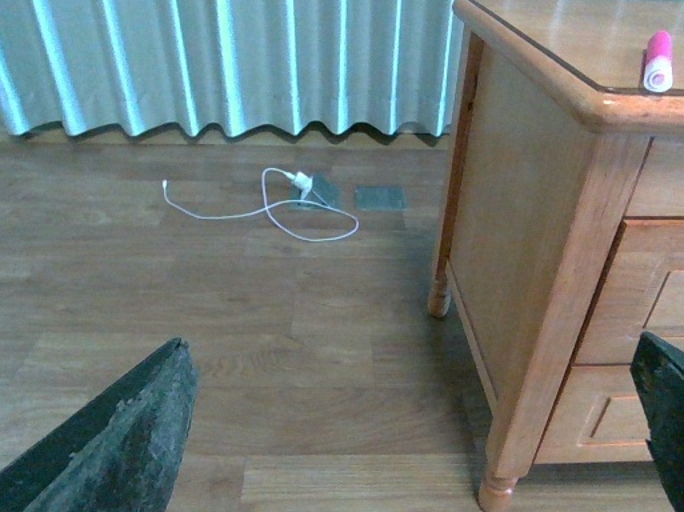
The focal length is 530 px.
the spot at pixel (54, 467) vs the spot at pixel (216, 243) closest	the spot at pixel (54, 467)
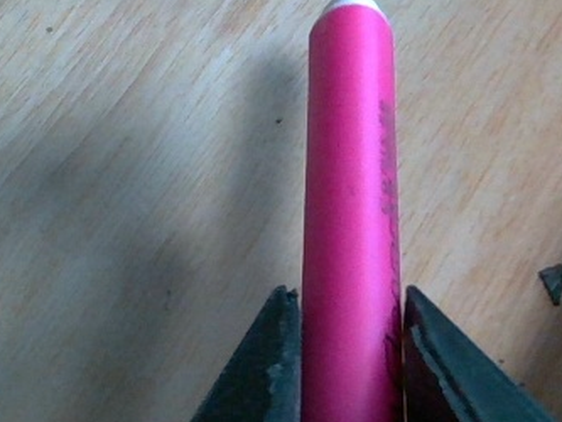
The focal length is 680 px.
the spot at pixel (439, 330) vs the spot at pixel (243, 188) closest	the spot at pixel (439, 330)
